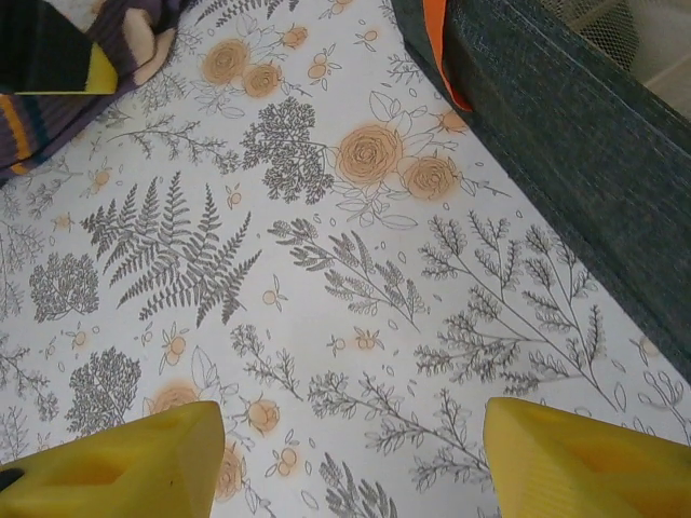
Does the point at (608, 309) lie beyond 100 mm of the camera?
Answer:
Yes
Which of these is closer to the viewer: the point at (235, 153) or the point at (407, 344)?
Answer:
The point at (407, 344)
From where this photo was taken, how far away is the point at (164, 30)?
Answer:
340 mm
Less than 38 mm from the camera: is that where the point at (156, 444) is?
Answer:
No
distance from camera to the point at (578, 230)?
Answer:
198 mm
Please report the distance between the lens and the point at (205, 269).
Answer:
268 mm
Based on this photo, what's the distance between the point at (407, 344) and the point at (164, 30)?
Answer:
317 mm
